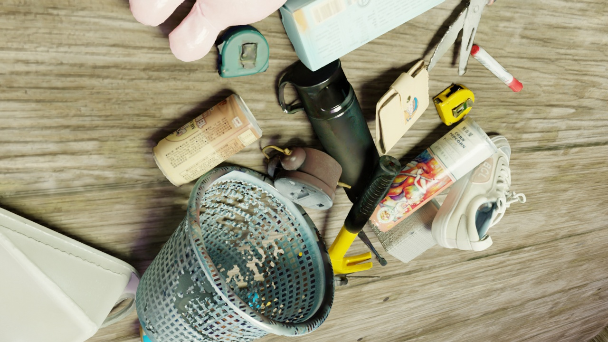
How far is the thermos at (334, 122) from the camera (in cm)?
58.4
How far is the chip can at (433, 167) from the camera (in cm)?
69.0
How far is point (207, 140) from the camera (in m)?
0.471
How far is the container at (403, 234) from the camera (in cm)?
76.4
